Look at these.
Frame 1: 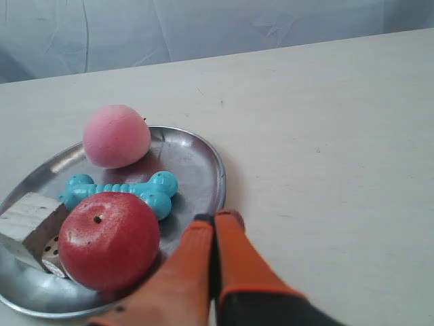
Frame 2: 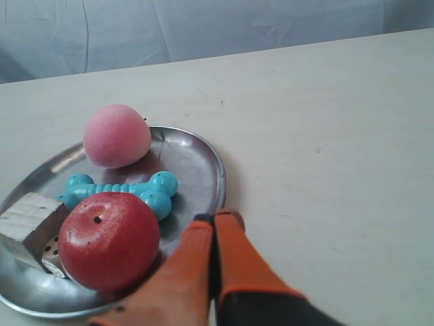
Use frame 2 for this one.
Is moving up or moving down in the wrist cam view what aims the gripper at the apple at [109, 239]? down
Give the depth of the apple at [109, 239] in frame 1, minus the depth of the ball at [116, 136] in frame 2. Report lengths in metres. -0.132 m
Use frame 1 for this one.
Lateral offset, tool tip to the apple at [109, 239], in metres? left by 0.075 m
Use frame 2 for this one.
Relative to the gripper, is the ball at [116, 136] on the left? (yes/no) yes
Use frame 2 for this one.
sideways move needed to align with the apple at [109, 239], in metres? left by 0.075 m
